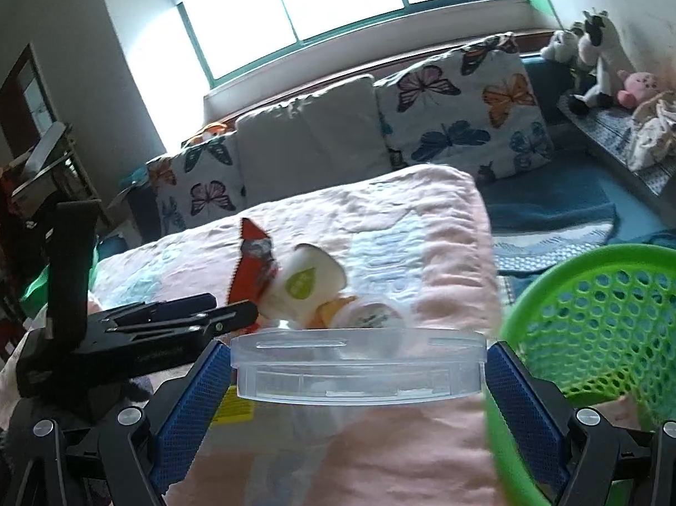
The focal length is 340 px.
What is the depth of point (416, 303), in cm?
31.3
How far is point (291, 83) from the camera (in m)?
1.834
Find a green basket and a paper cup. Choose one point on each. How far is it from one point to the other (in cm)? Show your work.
Green basket: at (648, 322), depth ≈ 25.8 cm
Paper cup: at (310, 276), depth ≈ 31.4 cm
Offset across the image ≈ 35.1 cm
Depth offset = 31.4 - 25.8 = 5.6 cm
Total distance = √(offset across the image² + depth offset²) = √(35.1² + 5.6²) = 35.5 cm
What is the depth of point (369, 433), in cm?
22.3
